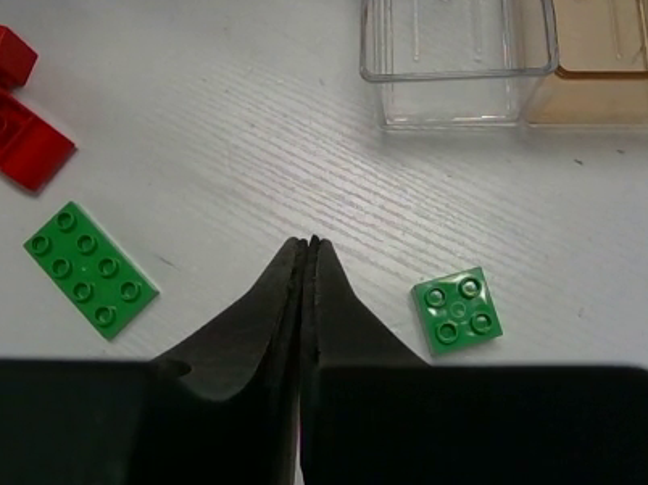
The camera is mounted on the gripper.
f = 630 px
> To get to the green lego near (71, 248) in this view, which way must the green square brick near (455, 303) slide, left or right?
left
> Is the green square brick near (455, 303) less than 0.01 m wide?
no
> Is the green lego near (71, 248) less broad than 0.02 m?
no
